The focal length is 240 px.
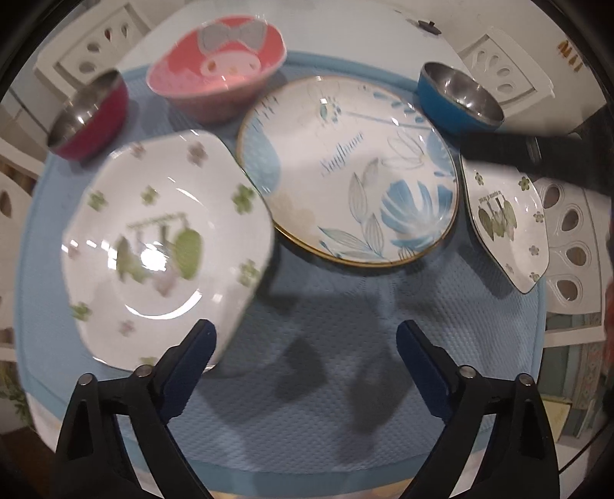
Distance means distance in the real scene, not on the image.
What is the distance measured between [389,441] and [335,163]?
0.793 feet

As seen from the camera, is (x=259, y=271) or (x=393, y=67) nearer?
(x=259, y=271)

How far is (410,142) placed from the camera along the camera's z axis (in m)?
0.192

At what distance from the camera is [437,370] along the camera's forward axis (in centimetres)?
6.8

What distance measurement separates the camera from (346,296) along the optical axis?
0.560 feet

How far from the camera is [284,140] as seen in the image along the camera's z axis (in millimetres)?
179

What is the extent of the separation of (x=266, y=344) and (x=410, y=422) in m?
0.143

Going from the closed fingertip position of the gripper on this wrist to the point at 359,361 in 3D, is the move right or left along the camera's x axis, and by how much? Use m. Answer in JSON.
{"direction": "right", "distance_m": 0.041}

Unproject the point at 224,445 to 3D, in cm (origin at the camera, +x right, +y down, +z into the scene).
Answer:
(-6.4, 14.8, 13.3)

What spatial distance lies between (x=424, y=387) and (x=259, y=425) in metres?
0.130

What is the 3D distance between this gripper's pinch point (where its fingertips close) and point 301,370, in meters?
0.054

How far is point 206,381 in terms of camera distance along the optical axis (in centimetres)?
14.5

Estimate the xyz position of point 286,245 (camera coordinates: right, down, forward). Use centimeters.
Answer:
(-1.3, -0.9, 17.0)

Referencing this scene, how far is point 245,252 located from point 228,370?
0.284ft

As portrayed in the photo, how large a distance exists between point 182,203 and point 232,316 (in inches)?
3.77

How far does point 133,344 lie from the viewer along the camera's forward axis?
0.140m

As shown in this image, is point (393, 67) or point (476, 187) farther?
point (393, 67)

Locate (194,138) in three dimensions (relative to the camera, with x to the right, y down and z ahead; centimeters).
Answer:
(-9.8, -10.5, 17.2)

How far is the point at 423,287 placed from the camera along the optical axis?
0.593ft

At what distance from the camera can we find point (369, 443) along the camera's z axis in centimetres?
14.5

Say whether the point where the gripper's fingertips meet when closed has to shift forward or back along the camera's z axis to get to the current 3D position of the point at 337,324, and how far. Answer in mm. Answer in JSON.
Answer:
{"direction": "forward", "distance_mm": 35}

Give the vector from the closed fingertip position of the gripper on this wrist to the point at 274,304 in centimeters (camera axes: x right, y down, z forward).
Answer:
(-2.2, -0.2, 3.1)

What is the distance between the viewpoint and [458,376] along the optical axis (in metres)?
0.061

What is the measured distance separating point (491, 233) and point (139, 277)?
12.64 inches

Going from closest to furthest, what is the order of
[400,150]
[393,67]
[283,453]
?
[283,453] < [400,150] < [393,67]

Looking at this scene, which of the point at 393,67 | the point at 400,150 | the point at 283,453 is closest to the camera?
the point at 283,453
